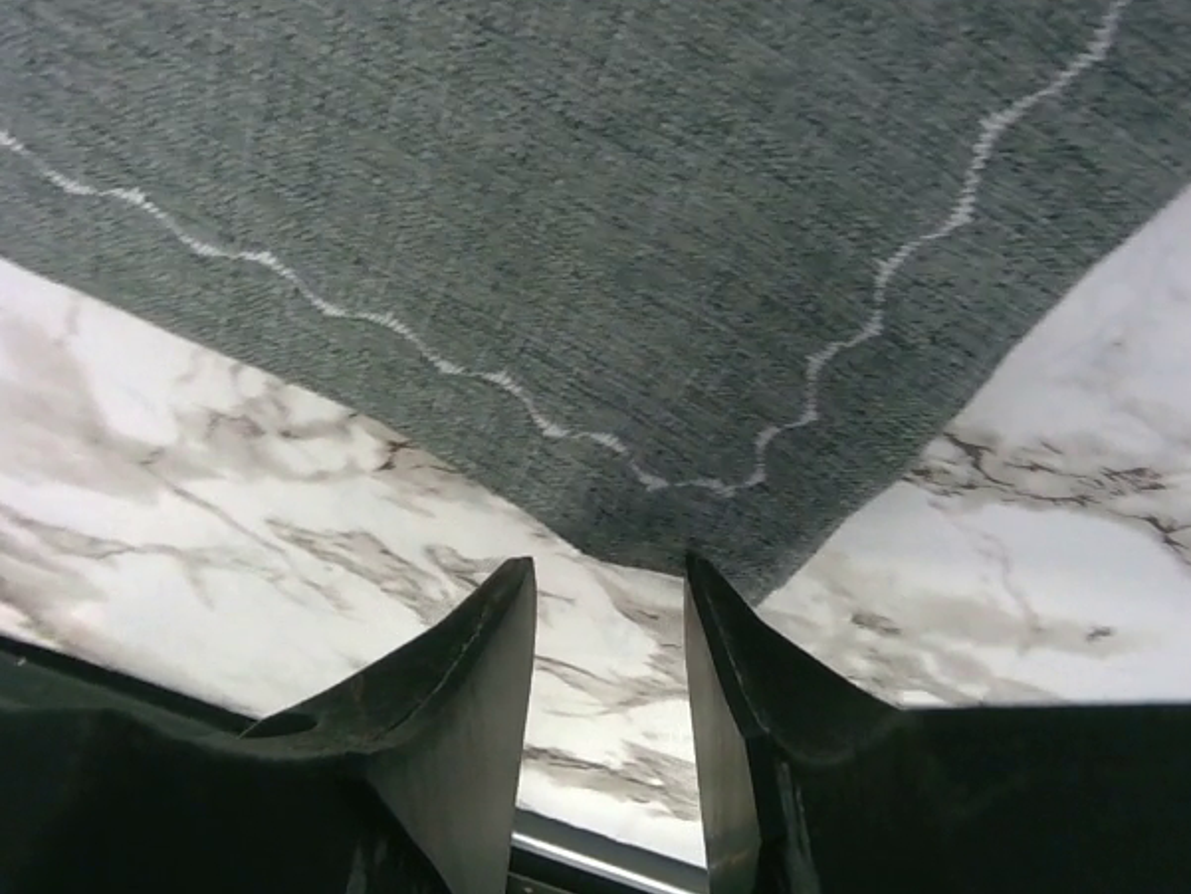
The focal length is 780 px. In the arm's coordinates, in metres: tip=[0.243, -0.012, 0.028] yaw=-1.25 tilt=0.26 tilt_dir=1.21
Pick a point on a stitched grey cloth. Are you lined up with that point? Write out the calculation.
Stitched grey cloth: at (575, 236)
Spot straight below the gripper: (622, 527)
Offset right in the picture: about -0.006 m
Offset up in the picture: about 0.060 m
Picture right, in the arm's axes = (cos(yaw), sin(yaw)) = (cos(-1.25), sin(-1.25)) = (0.315, -0.949)
Picture up, in the arm's axes = (-sin(yaw), cos(yaw)) = (0.949, 0.315)
Move = offset right * picture right + offset up * picture up = -0.006 * (0.315, -0.949) + 0.060 * (0.949, 0.315) = (0.055, 0.025) m
New position = tip + move = (0.243, -0.012) + (0.055, 0.025) = (0.298, 0.013) m
Length of the move = sqrt(0.055^2 + 0.025^2) = 0.060 m
Lined up (within 0.02 m)? 0.060 >= 0.02, so no
